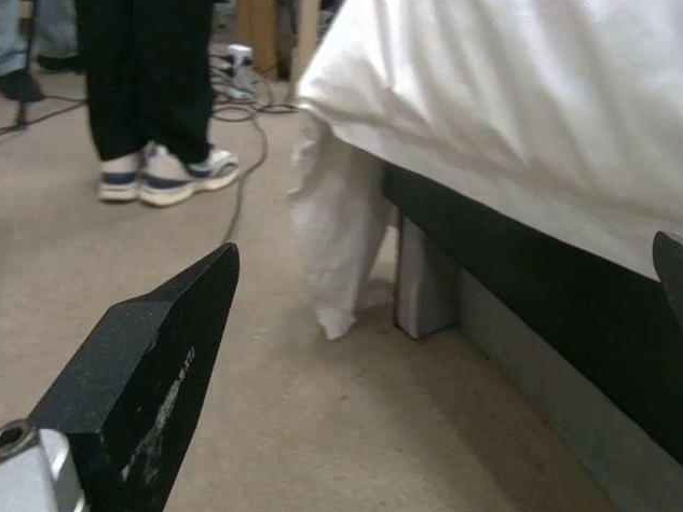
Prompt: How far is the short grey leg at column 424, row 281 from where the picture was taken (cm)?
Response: It's roughly 86.4 cm from the lens.

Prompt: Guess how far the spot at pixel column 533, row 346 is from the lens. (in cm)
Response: 73.1 cm or so.

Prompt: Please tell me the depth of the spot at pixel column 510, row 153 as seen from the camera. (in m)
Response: Roughly 0.482 m from the viewpoint.

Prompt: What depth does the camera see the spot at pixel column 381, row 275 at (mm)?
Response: Approximately 1061 mm.

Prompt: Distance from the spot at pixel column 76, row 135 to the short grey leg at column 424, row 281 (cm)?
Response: 123.7 cm

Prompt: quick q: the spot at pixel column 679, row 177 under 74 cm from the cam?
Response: yes

